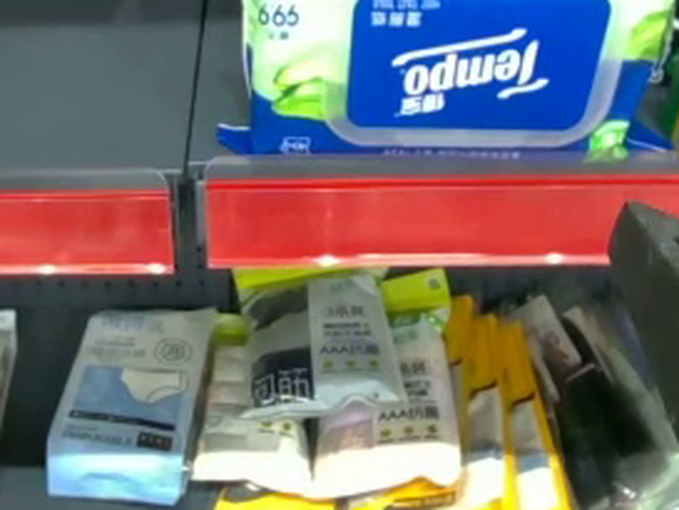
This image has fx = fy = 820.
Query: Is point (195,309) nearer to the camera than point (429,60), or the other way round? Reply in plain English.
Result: Looking at point (429,60) and point (195,309), the camera sits closer to point (429,60).
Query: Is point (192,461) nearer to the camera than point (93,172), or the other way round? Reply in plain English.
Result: Looking at point (93,172) and point (192,461), the camera sits closer to point (93,172).
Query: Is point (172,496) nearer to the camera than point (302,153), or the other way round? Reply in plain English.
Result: Looking at point (302,153) and point (172,496), the camera sits closer to point (302,153).
